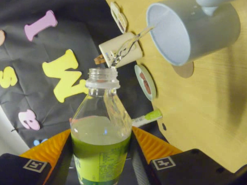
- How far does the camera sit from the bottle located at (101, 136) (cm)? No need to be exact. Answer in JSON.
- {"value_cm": 10}
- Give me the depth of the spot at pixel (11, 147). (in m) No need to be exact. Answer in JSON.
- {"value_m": 1.24}
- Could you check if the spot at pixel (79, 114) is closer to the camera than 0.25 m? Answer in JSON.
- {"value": true}
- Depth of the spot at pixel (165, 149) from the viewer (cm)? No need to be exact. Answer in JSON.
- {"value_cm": 9}
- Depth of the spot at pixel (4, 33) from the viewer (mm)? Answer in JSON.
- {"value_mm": 684}
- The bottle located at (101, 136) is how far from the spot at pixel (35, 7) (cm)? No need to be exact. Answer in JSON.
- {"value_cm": 113}
